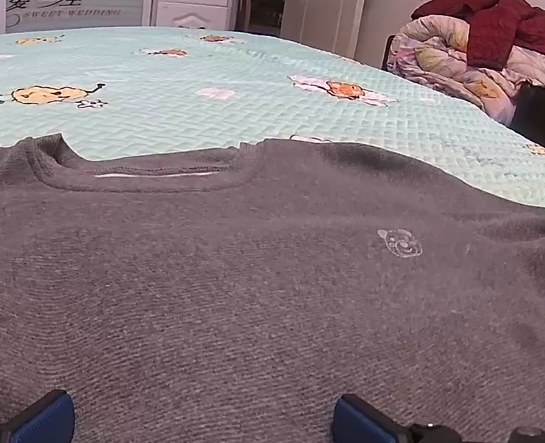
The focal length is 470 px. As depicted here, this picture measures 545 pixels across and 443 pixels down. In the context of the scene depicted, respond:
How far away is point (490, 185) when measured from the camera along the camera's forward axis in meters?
0.462

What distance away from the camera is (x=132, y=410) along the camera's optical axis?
12.6 centimetres

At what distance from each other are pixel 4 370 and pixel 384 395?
0.126 meters

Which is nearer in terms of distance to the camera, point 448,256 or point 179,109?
point 448,256

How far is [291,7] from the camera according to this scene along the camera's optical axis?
3008mm

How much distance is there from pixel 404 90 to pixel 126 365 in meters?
0.874

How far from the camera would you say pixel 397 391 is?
15.1 centimetres

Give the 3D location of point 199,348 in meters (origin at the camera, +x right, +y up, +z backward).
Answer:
(-0.024, -0.042, -0.153)

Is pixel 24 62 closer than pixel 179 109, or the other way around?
pixel 179 109

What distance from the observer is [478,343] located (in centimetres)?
18.1

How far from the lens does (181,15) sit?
2.067m

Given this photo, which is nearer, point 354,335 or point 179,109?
point 354,335

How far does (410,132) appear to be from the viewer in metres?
0.585

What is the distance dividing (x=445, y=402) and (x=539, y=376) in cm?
5.6

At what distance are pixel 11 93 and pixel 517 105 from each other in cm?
127.5

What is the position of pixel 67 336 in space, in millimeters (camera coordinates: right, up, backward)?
(-70, -39, -147)

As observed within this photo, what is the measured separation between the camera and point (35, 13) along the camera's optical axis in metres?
1.735
